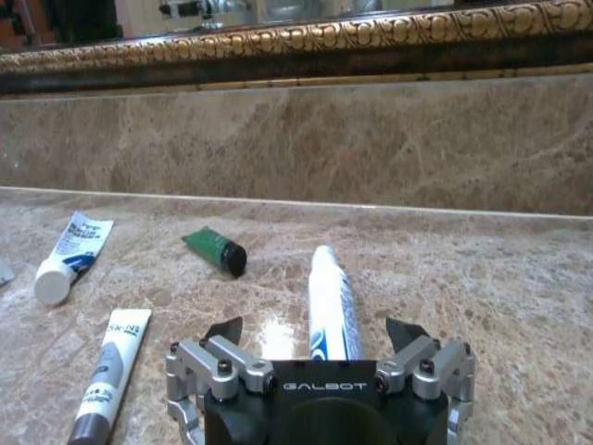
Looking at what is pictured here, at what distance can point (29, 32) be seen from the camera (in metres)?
1.308

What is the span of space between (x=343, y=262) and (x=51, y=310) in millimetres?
307

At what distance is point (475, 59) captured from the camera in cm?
33.1

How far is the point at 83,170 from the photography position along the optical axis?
0.522 metres

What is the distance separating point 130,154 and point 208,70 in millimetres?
183

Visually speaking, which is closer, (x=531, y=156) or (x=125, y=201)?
(x=531, y=156)

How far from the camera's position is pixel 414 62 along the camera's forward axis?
0.346 metres

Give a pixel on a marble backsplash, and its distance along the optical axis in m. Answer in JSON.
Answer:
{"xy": [371, 139], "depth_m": 0.388}

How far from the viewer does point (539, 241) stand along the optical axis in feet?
1.086

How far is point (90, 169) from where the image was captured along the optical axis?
518mm

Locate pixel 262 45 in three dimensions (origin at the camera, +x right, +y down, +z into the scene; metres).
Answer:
(-0.046, -0.173, 0.377)

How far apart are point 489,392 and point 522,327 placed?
0.069 m

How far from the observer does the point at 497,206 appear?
373 millimetres

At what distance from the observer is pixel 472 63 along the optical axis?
333 mm

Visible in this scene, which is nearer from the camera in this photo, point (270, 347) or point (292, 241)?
point (270, 347)

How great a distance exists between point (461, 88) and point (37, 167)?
0.694 m

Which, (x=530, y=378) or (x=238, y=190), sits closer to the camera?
(x=530, y=378)

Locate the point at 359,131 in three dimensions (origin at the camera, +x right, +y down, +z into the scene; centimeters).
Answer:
(7.6, -9.5, 38.9)
